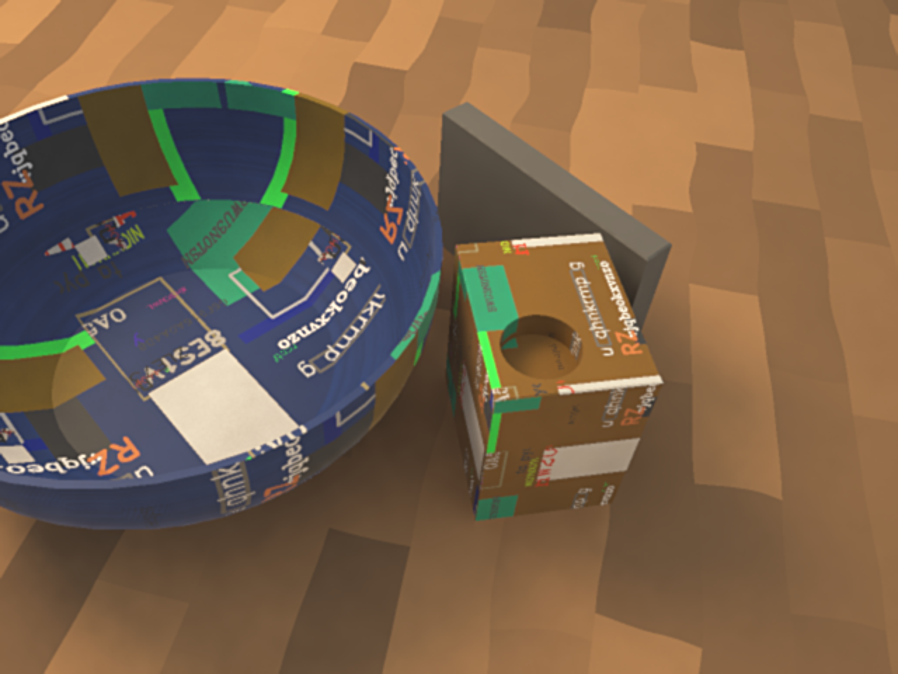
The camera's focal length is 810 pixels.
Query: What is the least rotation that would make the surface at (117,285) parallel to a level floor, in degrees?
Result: 36
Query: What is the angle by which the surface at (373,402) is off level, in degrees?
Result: 86
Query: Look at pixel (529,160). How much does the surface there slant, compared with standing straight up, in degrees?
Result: 90
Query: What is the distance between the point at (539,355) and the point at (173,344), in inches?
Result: 6.4
